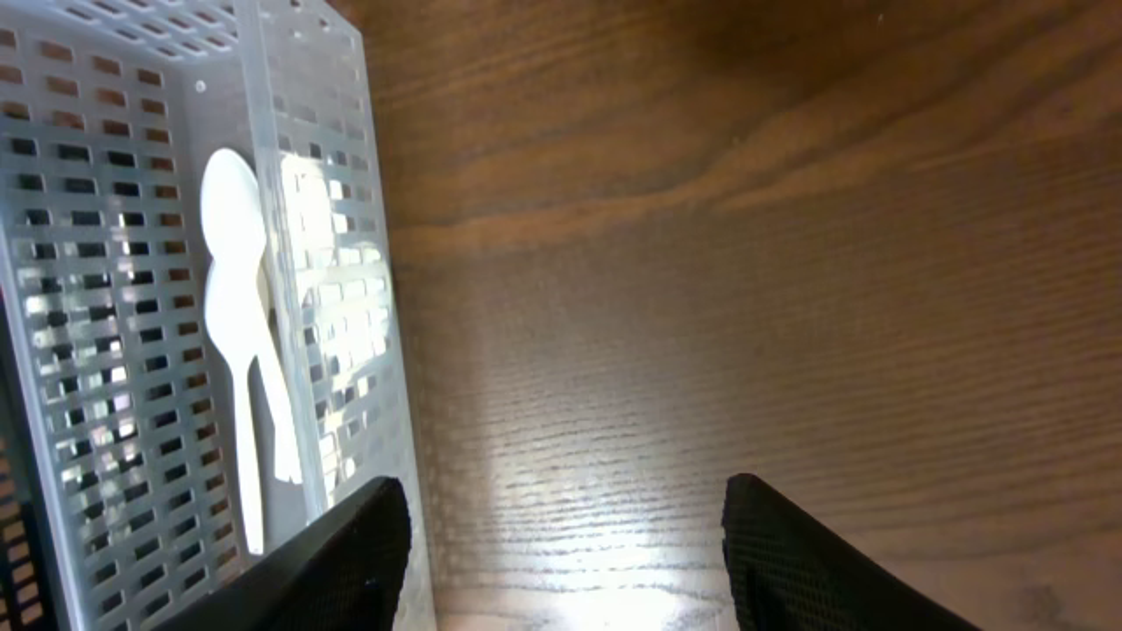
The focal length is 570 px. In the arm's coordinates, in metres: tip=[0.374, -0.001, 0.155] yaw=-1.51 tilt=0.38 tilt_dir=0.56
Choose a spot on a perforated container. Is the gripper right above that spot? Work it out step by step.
Perforated container: pixel (146, 81)
Going straight down, the gripper lands at: (626, 354)
Gap right in the image ≈ -0.240 m
Gap up in the image ≈ 0.130 m
Image right, in the arm's axes = (cos(yaw), sin(yaw)) = (cos(-1.51), sin(-1.51)) = (0.061, -0.998)
Image up, in the arm's axes = (-sin(yaw), cos(yaw)) = (0.998, 0.061)
Move = gap right · image right + gap up · image up = -0.240 · (0.061, -0.998) + 0.130 · (0.998, 0.061) = (0.115, 0.247) m
New position = tip + move = (0.374, -0.001) + (0.115, 0.247) = (0.489, 0.246) m
Distance to move = √(0.115² + 0.247²) = 0.272 m
Lined up (within 0.02 m)? 0.272 ≥ 0.02, so no
